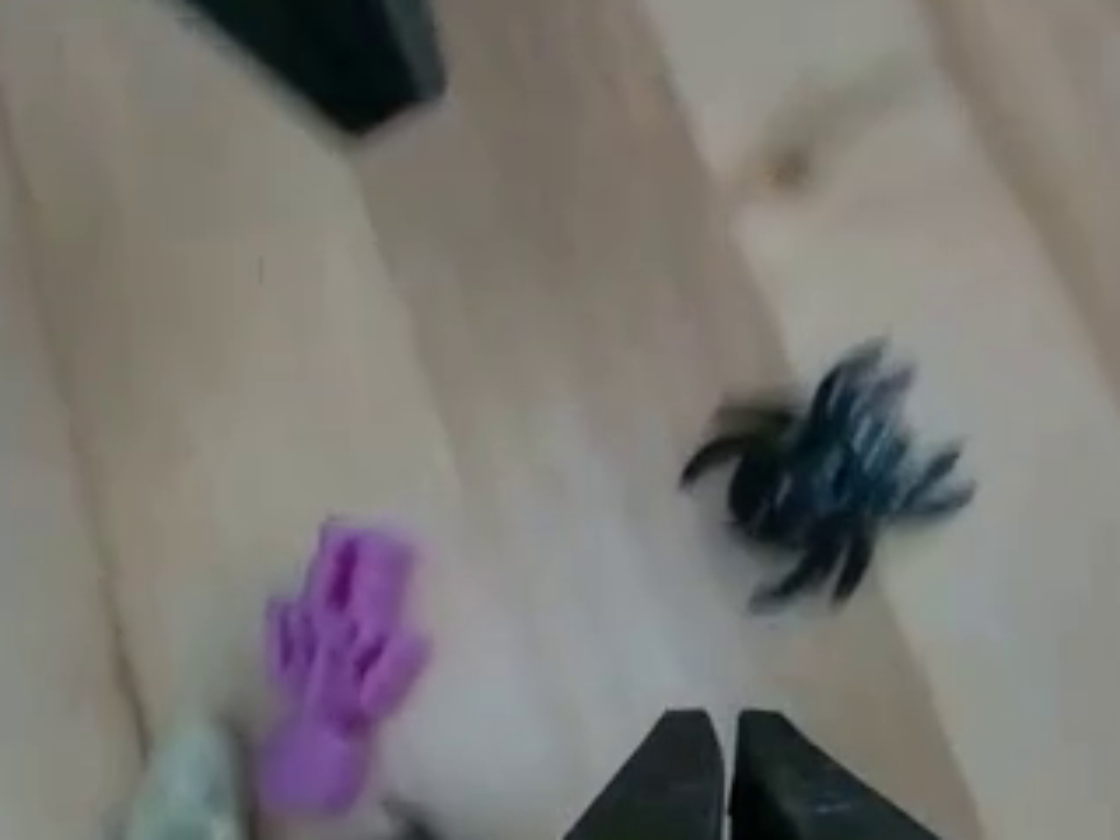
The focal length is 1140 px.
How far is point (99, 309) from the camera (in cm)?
15.3
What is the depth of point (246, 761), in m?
0.142
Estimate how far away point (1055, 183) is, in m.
0.136
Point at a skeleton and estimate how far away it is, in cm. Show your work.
Location: (344, 666)
Edge pixels: (334, 815), (356, 525)
Span in pixels = √((356 − 334)² + (815 − 525)²) = 291 px
True span ≈ 3.4 cm
Distance from the camera = focal length × true span / span in pixels = 1140 × 3.4 / 291 = 13.3 cm
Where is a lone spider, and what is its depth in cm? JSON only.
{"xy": [834, 474], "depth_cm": 13.3}
